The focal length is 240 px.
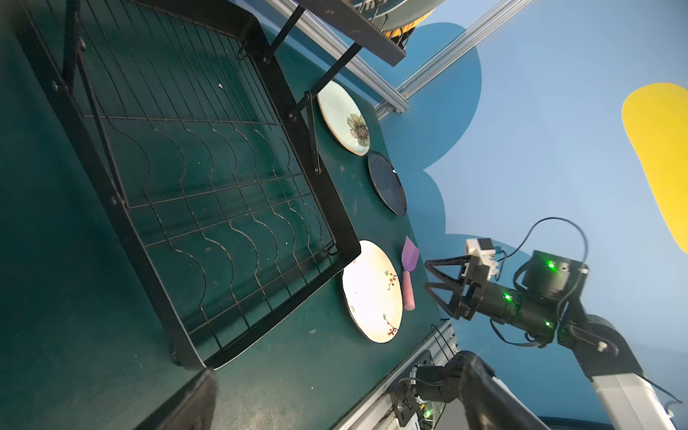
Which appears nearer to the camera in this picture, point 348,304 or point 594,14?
point 348,304

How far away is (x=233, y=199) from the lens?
33.2cm

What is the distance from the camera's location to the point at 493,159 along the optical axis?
0.70 m

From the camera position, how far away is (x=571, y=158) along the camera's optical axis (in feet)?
1.97

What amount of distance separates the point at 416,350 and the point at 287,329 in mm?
367

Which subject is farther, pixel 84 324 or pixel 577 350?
pixel 577 350

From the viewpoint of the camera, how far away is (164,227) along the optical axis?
0.858 ft

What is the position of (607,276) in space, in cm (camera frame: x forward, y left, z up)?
(56.6, -63.3, -8.6)

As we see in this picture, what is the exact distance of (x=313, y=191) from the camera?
0.43m

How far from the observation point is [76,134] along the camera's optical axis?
0.19 metres

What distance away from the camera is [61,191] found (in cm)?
21.3

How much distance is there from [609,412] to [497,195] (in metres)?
0.51

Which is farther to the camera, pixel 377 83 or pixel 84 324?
pixel 377 83

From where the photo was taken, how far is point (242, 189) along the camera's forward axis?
0.35m

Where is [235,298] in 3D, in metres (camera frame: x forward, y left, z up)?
(0.294, 0.126, -0.071)

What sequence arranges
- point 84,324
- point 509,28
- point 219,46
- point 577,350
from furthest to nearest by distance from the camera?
point 509,28 → point 219,46 → point 577,350 → point 84,324

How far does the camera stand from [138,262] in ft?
0.66

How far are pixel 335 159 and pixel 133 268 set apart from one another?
42.0 cm

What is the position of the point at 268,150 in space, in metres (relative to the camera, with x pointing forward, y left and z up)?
(0.406, 0.119, 0.134)

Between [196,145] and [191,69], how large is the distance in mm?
117

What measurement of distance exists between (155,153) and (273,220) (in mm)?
160

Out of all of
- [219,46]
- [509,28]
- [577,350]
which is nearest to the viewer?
[577,350]

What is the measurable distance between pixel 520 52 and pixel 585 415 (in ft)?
2.93
